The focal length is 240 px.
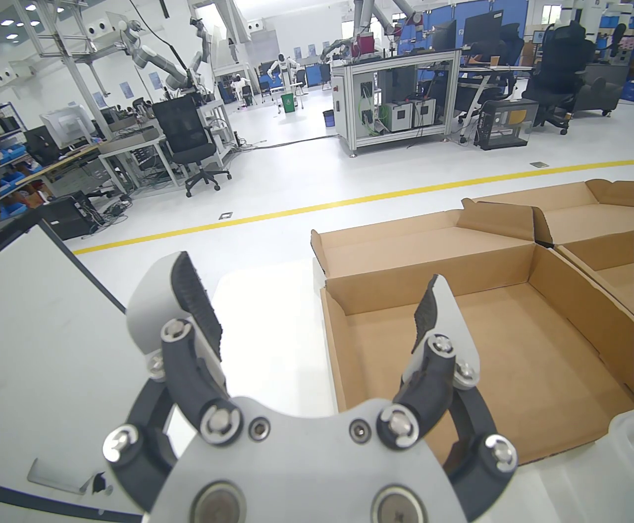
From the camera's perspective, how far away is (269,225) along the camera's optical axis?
2.022m

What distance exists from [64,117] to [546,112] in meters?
5.896

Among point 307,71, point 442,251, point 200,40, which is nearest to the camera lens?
point 442,251

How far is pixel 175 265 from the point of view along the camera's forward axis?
93 mm

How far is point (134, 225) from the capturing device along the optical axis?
2.496 metres

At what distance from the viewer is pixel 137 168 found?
11.091 feet

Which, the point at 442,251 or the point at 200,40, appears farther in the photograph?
the point at 200,40

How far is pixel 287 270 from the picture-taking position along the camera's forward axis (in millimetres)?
489

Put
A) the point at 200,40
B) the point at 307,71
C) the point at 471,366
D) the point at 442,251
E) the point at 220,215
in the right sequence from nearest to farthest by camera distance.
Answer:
1. the point at 471,366
2. the point at 442,251
3. the point at 220,215
4. the point at 200,40
5. the point at 307,71

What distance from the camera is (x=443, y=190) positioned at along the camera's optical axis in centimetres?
199.4

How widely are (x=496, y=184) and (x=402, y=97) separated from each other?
174.4cm

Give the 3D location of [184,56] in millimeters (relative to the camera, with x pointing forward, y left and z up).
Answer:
(3541, 1995, 3320)

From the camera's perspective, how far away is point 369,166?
2.615 metres

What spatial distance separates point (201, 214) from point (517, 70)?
12.290 feet

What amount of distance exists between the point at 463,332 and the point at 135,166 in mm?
4418

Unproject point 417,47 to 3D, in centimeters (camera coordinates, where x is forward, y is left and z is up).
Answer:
(272.4, -132.8, 265.9)

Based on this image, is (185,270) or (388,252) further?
(388,252)

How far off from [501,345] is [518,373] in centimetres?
3.7

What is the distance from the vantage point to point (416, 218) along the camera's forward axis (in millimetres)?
563

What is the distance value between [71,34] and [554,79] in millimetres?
6035

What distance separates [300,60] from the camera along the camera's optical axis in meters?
5.233

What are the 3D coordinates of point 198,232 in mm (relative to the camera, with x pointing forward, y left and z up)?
(2127, 1003, 297)

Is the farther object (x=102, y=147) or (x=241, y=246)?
(x=102, y=147)
